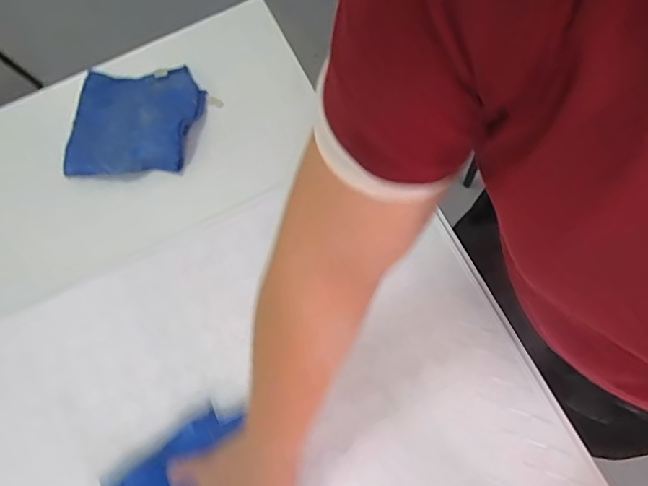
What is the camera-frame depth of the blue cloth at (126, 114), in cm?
59.0
